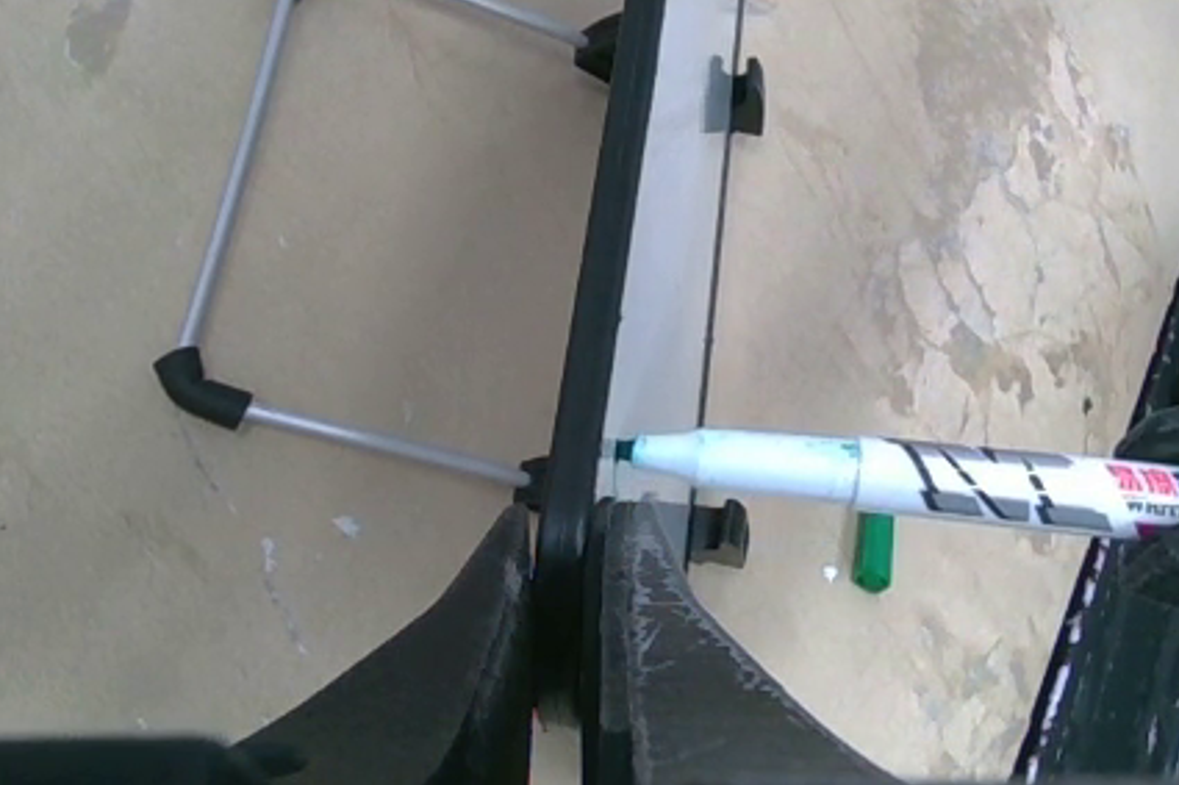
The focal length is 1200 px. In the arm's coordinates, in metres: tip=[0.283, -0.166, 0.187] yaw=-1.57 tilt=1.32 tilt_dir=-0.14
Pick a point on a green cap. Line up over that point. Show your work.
Green cap: at (872, 547)
Spot straight below the gripper: (253, 713)
Offset right in the image ≈ 0.196 m
Offset up in the image ≈ 0.069 m
Image right, in the arm's axes = (cos(yaw), sin(yaw)) = (cos(-1.57), sin(-1.57)) = (0.001, -1.000)
Image up, in the arm's axes = (-sin(yaw), cos(yaw)) = (1.000, 0.001)
Move = offset right × image right + offset up × image up = 0.196 × (0.001, -1.000) + 0.069 × (1.000, 0.001) = (0.069, -0.196) m
Goal = tip + move = (0.283, -0.166) + (0.069, -0.196) = (0.352, -0.362) m
Length of the move = √(0.069² + (-0.196)²) = 0.208 m
Lined up already (within 0.02 m)? 0.208 ≥ 0.02, so no
